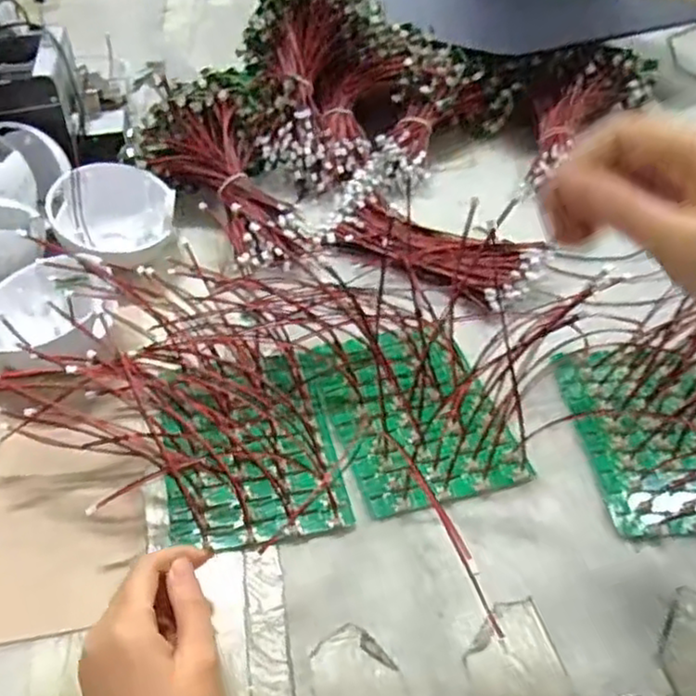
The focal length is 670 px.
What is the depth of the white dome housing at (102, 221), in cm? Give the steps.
Edge pixels: (45, 211), (174, 211)
Physical size ≈ 12.3 cm
Size in pixels = 174 - 45 = 129 px
Depth = focal length × physical size / size in pixels = 670 × 12.3 / 129 = 63.9 cm
